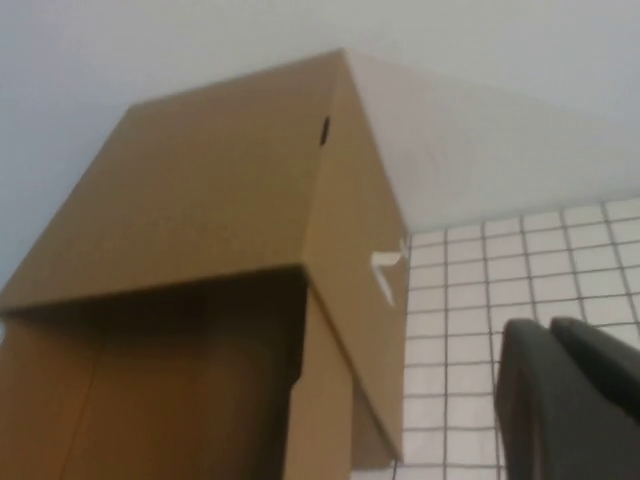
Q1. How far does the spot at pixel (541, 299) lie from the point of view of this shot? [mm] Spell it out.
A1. six hundred seventy-four millimetres

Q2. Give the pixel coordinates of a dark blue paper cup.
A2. dark blue paper cup not found

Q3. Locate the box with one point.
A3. (201, 190)

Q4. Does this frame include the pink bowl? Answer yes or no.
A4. no

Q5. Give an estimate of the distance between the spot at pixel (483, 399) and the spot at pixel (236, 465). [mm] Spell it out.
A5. two hundred sixty-one millimetres

